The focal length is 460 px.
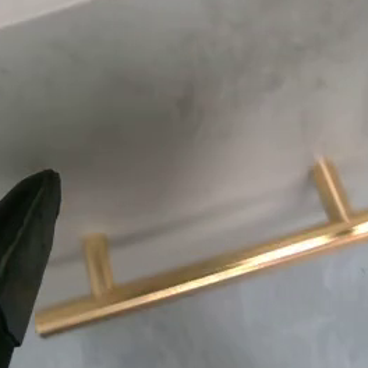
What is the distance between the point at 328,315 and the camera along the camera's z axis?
56.5 centimetres

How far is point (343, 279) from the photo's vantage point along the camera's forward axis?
22.85 inches

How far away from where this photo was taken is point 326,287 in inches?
22.90

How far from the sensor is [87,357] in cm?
62.2

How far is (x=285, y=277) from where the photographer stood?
0.593 metres

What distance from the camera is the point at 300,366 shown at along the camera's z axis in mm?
555

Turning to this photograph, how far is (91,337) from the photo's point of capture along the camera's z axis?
628 millimetres

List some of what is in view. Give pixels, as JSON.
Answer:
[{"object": "handle", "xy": [223, 271]}]
